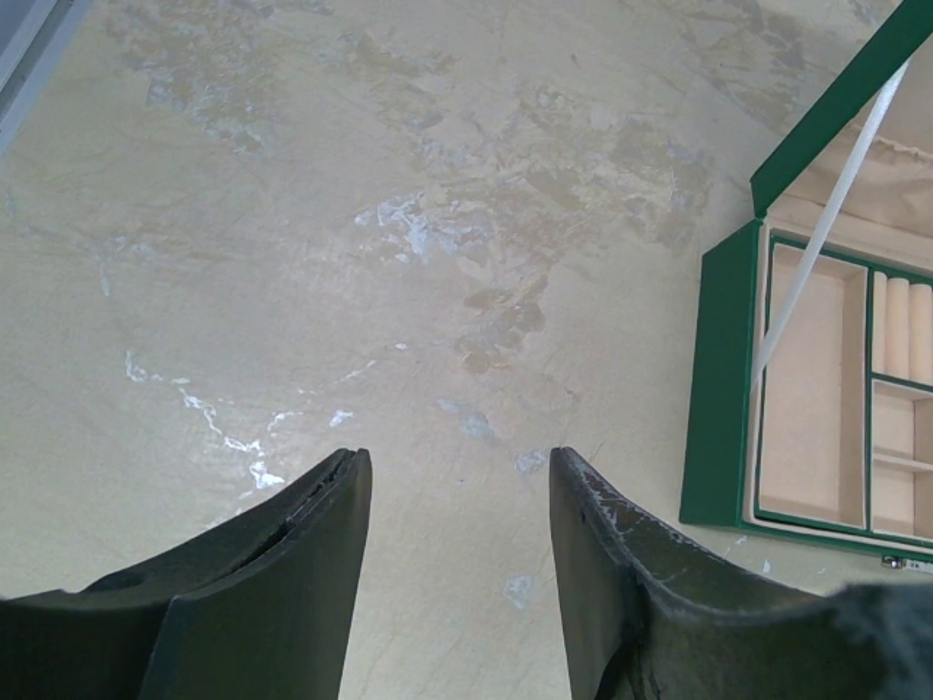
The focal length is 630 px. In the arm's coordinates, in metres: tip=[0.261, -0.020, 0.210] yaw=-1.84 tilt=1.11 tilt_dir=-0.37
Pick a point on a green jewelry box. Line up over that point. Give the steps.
Green jewelry box: pixel (895, 445)
Where the gripper would land: (402, 498)
Offset right in the image ≈ 0.274 m
Offset up in the image ≈ 0.031 m
Image right, in the arm's axes = (cos(yaw), sin(yaw)) = (cos(-1.84), sin(-1.84)) = (-0.266, -0.964)
Image up, in the arm's axes = (-sin(yaw), cos(yaw)) = (0.964, -0.266)
Move = offset right × image right + offset up × image up = 0.274 × (-0.266, -0.964) + 0.031 × (0.964, -0.266) = (-0.043, -0.272) m
Target = tip + move = (0.261, -0.020) + (-0.043, -0.272) = (0.218, -0.292) m
Distance to move = √((-0.043)² + (-0.272)²) = 0.275 m
Lined up already (within 0.02 m)? 0.275 ≥ 0.02, so no
